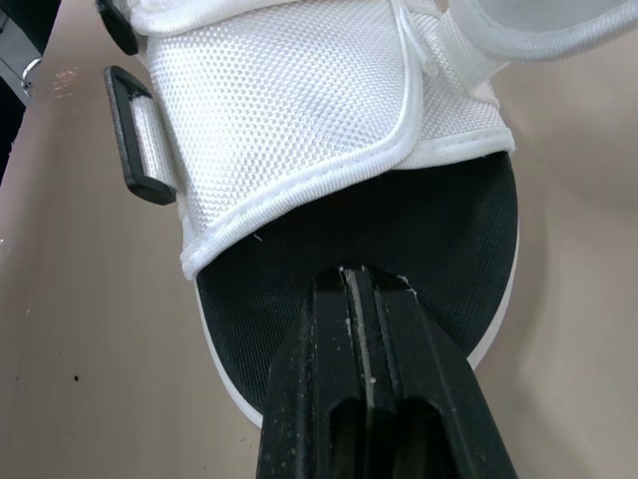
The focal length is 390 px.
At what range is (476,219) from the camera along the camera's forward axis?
110 millimetres

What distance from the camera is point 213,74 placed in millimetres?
100

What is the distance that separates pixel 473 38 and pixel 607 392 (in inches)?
3.91

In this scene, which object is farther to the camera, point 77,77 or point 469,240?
point 77,77

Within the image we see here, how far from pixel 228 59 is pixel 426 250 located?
0.07 metres

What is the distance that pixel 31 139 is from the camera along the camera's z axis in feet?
0.62

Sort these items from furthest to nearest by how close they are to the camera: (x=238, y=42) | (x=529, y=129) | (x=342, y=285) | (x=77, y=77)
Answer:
1. (x=77, y=77)
2. (x=529, y=129)
3. (x=238, y=42)
4. (x=342, y=285)

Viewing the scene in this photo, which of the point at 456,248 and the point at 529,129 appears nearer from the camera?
the point at 456,248

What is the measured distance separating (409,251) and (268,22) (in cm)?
7.1

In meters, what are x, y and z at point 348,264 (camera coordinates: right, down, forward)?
(0.009, 0.008, 0.105)

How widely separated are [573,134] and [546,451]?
0.372ft

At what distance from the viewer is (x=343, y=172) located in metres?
0.09

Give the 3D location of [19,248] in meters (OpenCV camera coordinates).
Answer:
(-0.118, 0.005, 0.154)

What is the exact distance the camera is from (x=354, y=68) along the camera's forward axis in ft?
0.33

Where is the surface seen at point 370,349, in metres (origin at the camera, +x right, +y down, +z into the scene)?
(0.009, 0.018, 0.062)

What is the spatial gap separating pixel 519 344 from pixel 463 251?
0.03 meters

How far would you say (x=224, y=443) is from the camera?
106mm

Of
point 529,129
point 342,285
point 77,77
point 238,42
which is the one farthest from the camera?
point 77,77

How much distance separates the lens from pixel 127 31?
110 millimetres

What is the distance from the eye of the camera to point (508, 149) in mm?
116

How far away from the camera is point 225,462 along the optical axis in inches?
4.08

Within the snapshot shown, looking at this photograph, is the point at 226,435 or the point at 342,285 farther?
the point at 226,435

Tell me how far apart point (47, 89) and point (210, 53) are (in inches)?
6.43
